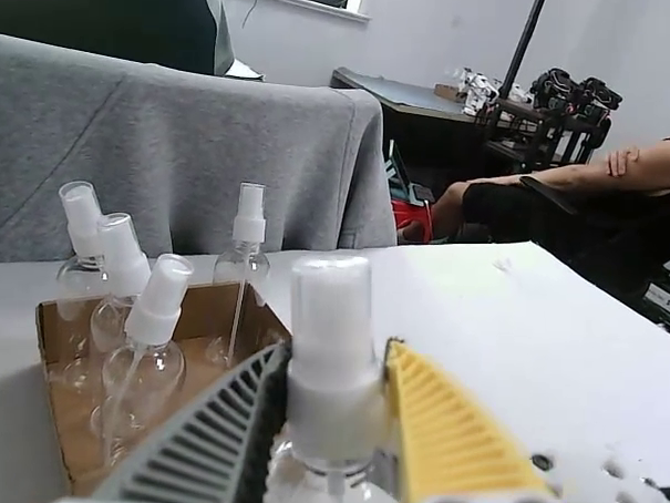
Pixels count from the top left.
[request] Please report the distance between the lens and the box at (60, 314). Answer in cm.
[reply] 36.9 cm
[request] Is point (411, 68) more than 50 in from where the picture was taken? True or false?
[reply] true
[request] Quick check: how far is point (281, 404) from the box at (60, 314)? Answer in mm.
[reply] 320 mm
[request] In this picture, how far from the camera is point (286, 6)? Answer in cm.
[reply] 252.1 cm
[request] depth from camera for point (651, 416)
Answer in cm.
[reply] 50.6 cm
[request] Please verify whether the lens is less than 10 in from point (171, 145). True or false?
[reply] false
